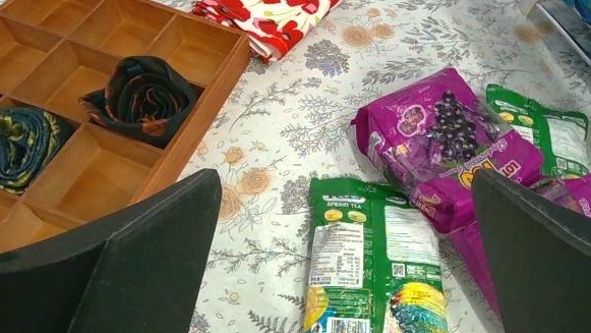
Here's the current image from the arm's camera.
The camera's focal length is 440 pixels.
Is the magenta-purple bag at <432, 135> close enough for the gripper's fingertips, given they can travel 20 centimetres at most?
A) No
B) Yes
A)
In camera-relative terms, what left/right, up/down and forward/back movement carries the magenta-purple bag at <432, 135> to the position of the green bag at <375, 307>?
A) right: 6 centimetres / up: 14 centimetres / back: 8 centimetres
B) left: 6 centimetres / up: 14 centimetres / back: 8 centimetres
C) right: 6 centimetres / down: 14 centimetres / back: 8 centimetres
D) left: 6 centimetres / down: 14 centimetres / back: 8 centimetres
D)
